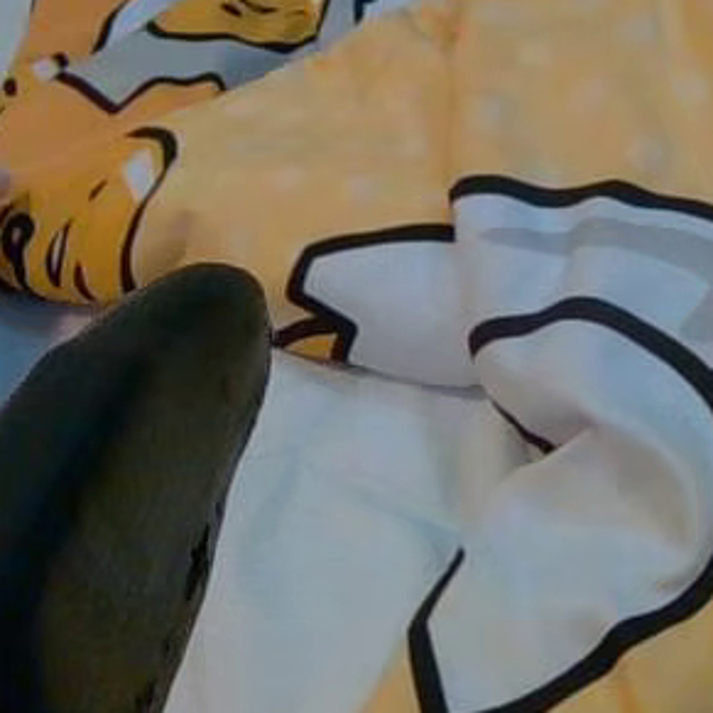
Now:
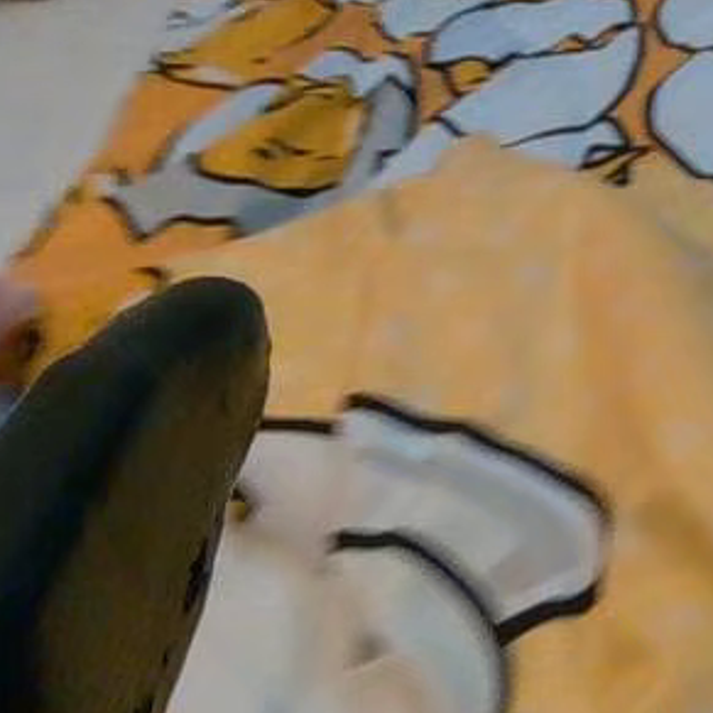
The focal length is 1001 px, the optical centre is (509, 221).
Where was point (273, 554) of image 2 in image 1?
[384, 382]
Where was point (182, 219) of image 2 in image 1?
[157, 82]
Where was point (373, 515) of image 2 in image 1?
[523, 296]
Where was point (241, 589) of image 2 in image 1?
[357, 421]
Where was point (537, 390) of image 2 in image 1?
[684, 134]
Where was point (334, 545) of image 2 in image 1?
[477, 341]
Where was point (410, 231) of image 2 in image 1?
[470, 16]
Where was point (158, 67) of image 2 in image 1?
out of view
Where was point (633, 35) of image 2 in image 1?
out of view
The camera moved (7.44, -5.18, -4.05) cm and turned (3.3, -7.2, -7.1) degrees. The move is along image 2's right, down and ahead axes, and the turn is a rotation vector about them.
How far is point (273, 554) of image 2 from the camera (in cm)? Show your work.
Same point in image 1: (384, 382)
Lens distortion: small
With the camera's turn undone = (384, 382) rotated by (-3.3, 7.2, 7.1) degrees = (487, 431)
Parallax in x = 487 - 273 = 214 px
Pixels from centre = 487 - 509 = -22 px
Depth = (focal length × move right - pixels from centre × move ahead) / parallax = (1001 × 7.44 - (-22) × (-4.05)) / 214 = (7447.44 - 89.1) / 214 = 7358.34 / 214 = 34.4 cm
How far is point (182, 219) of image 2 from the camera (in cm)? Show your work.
Same point in image 1: (157, 82)
Lens distortion: small
With the camera's turn undone = (157, 82) rotated by (-3.3, 7.2, 7.1) degrees = (310, 111)
Parallax in x = 310 - 182 = 128 px
Pixels from centre = 310 - 509 = -199 px
Depth = (focal length × move right - pixels from centre × move ahead) / parallax = (1001 × 7.44 - (-199) × (-4.05)) / 128 = (7447.44 - 805.95) / 128 = 6641.49 / 128 = 51.9 cm
